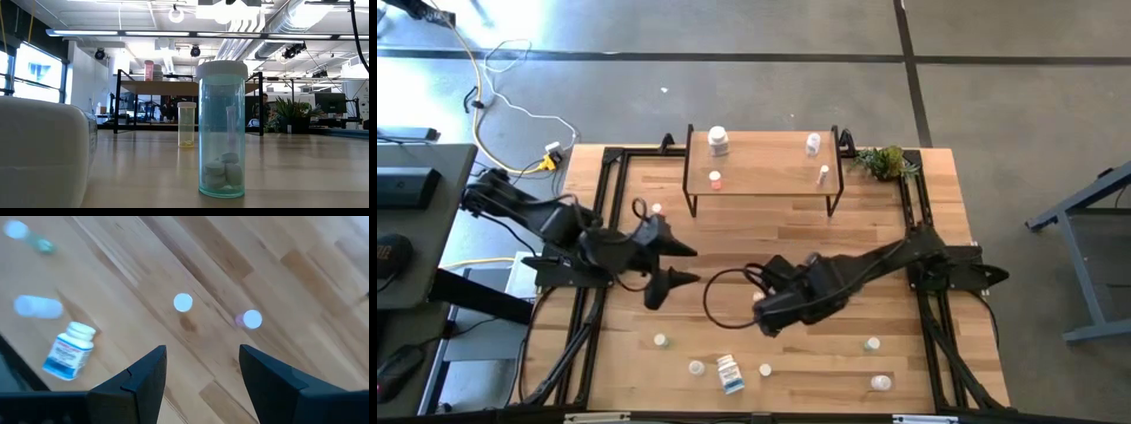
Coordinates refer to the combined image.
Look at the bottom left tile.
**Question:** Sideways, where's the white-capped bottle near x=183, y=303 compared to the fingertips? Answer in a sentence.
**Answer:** Measured sideways from the fingers, the position of the white-capped bottle near x=183, y=303 is 1.8 cm to the left.

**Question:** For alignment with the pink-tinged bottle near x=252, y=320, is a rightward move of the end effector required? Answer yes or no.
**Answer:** Yes.

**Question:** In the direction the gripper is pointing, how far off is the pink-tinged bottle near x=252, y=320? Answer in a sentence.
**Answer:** Only counting the approach direction, the pink-tinged bottle near x=252, y=320 is forward of the fingertip plane by 15.1 cm.

